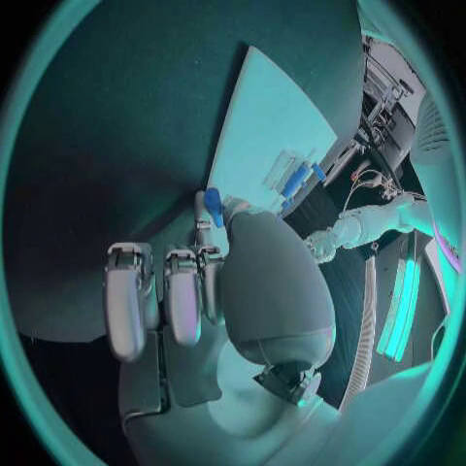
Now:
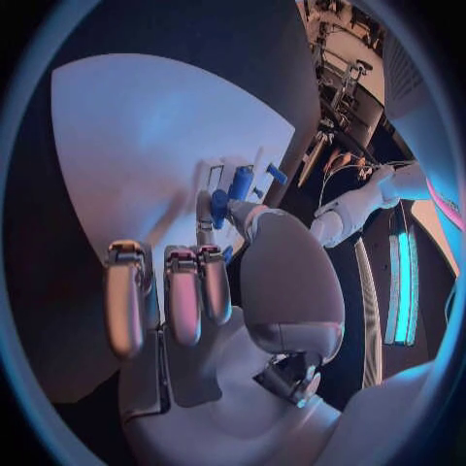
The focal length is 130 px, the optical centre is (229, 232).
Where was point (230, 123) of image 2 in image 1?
[305, 129]
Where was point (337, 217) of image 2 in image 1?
[357, 224]
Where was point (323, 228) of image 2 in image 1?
[345, 229]
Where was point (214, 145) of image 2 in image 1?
[293, 140]
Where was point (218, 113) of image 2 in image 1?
[302, 121]
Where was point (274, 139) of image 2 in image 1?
[322, 143]
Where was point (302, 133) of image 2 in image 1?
[341, 140]
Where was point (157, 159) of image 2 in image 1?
[267, 140]
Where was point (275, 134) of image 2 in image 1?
[324, 139]
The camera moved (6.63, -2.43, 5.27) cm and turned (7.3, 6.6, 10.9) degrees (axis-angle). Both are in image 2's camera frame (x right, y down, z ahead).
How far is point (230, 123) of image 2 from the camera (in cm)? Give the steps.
In image 1: (305, 129)
Lens distortion: too large to triangulate
Depth by eye ≈ 11.8 cm
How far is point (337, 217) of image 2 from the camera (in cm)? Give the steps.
In image 1: (357, 224)
Lens distortion: too large to triangulate
Depth by eye ≈ 31.9 cm
